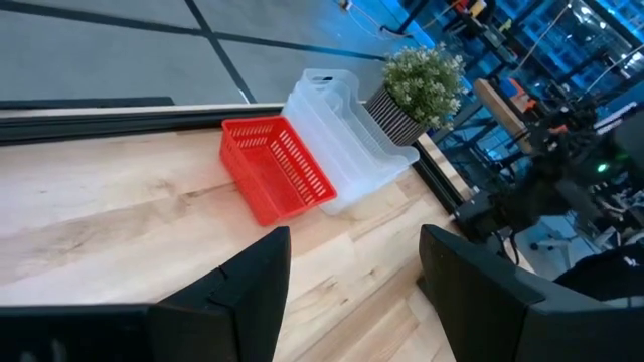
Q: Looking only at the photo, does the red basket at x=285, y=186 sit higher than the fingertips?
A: Yes.
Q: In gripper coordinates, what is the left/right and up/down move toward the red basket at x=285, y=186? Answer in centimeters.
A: Left: 7.3 centimeters, down: 11.8 centimeters.
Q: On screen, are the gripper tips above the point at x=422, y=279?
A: Yes.
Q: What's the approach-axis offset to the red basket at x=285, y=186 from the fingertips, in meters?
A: 0.371 meters.
